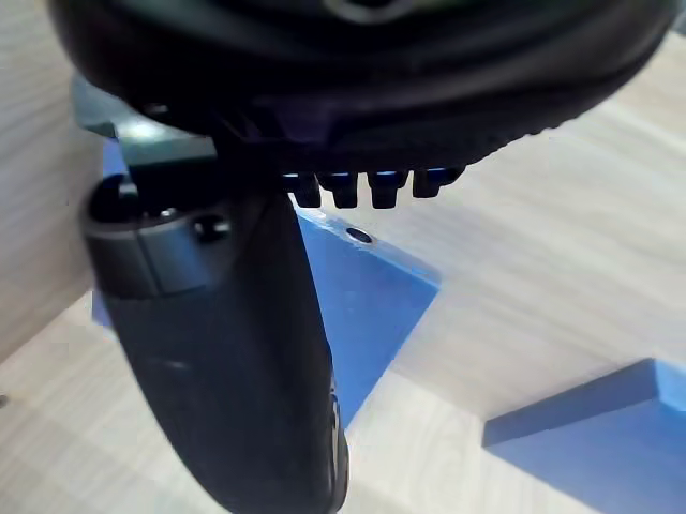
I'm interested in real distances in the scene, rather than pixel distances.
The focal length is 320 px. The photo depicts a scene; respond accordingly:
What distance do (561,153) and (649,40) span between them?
0.502ft

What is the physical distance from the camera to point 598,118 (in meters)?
0.159

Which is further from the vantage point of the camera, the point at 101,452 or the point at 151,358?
the point at 101,452

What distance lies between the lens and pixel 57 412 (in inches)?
11.86

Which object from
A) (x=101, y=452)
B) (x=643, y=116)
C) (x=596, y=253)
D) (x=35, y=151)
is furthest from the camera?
(x=101, y=452)

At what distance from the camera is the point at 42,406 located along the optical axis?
0.300m

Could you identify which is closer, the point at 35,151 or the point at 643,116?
the point at 643,116

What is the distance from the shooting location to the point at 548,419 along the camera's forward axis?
12.33 inches

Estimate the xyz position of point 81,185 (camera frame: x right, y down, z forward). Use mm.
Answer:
(-257, -72, 310)

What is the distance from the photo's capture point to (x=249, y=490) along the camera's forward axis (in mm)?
72

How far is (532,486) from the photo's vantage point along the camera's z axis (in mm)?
379

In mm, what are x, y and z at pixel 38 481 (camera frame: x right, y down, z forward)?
(-270, 192, 270)

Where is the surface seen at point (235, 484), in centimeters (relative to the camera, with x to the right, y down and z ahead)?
(-2.5, 4.9, 7.1)

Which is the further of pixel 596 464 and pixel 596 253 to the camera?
pixel 596 464

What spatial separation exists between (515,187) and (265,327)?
0.629ft

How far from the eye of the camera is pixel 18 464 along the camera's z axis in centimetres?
27.2

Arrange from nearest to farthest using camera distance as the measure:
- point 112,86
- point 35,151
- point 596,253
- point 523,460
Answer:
point 112,86 → point 596,253 → point 35,151 → point 523,460

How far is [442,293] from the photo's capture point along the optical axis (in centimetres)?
29.3

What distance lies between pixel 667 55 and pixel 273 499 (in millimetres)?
218

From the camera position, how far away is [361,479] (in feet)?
1.112

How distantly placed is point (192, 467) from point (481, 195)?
206mm

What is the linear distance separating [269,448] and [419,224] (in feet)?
0.672

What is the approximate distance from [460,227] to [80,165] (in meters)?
0.342
